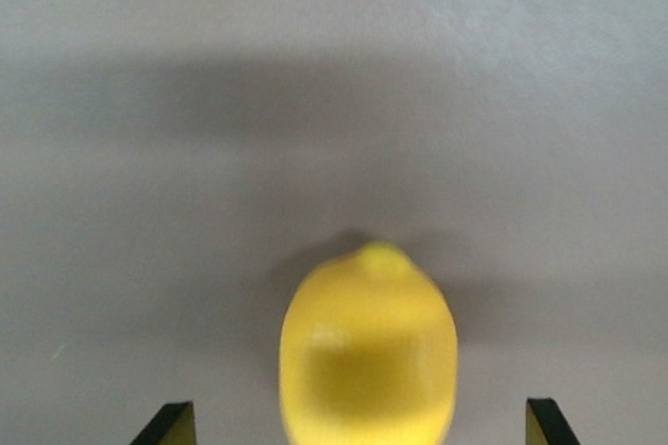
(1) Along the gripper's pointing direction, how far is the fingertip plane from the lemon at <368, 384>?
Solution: 0.018 m
